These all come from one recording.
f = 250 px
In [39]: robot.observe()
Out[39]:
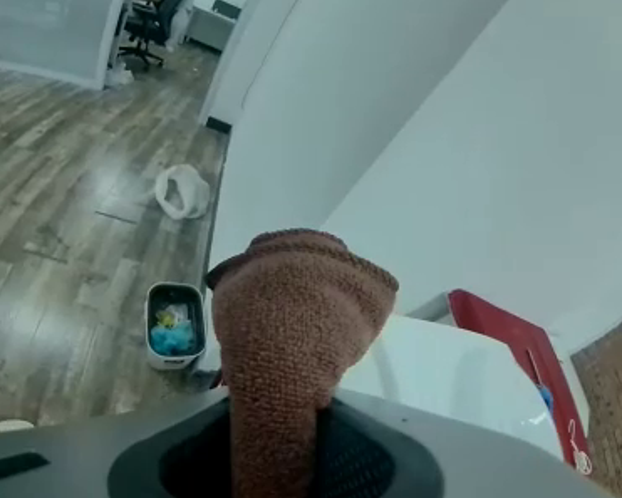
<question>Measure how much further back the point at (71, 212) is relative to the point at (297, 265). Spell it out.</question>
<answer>seventy-one centimetres</answer>
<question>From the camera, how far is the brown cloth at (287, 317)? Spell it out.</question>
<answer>eight centimetres</answer>
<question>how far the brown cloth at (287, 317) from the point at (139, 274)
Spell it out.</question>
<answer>one hundred two centimetres</answer>
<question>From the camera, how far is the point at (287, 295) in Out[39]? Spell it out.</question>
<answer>nine centimetres</answer>
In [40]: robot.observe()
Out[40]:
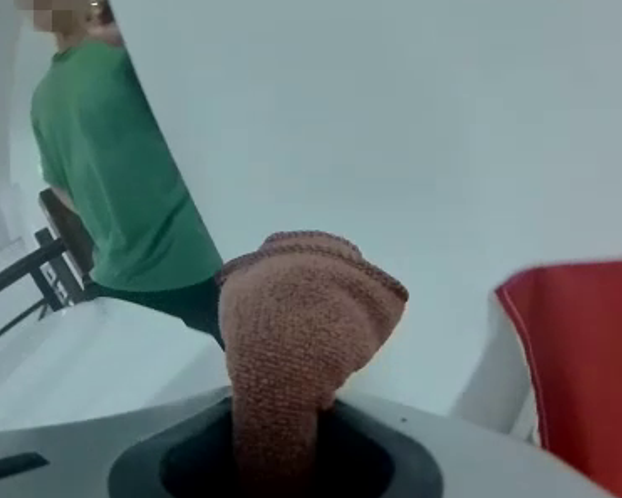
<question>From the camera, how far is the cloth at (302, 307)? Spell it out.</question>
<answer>eight centimetres</answer>
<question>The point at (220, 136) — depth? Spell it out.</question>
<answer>thirty-one centimetres</answer>
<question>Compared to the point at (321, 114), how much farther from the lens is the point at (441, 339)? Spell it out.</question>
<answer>six centimetres</answer>
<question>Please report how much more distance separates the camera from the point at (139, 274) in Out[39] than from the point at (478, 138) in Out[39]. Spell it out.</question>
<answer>fifty-nine centimetres</answer>
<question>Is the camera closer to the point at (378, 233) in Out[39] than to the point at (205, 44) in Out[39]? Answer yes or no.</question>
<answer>yes</answer>
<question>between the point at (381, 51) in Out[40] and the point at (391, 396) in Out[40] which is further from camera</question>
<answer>the point at (391, 396) in Out[40]</answer>
